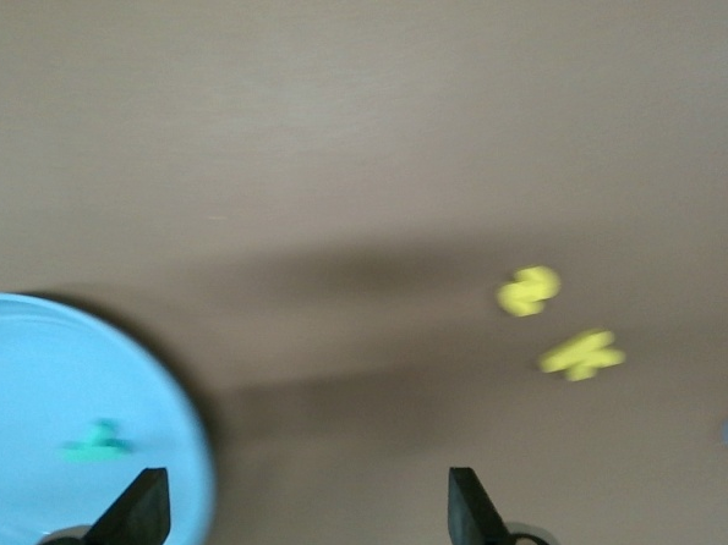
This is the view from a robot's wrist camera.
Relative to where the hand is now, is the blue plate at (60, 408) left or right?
Left
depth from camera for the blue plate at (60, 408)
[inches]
10.3 inches
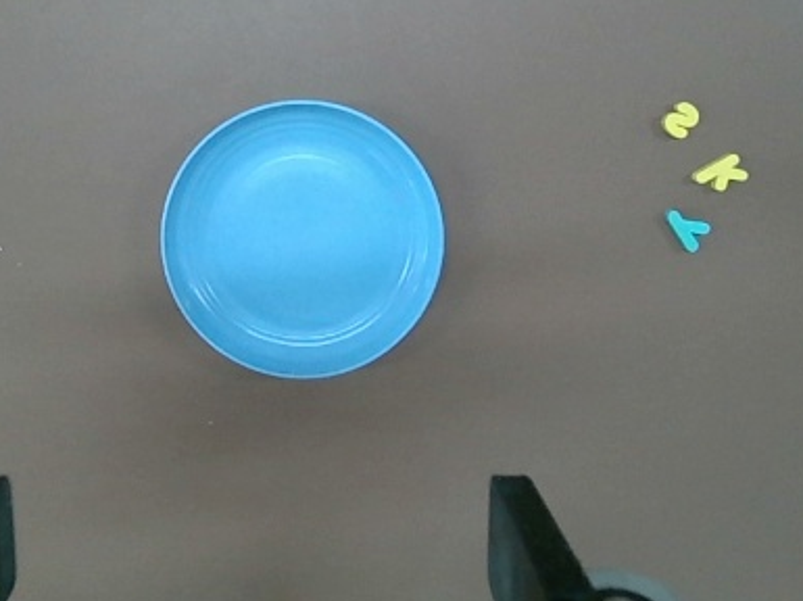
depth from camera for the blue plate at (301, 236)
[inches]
22.9 inches
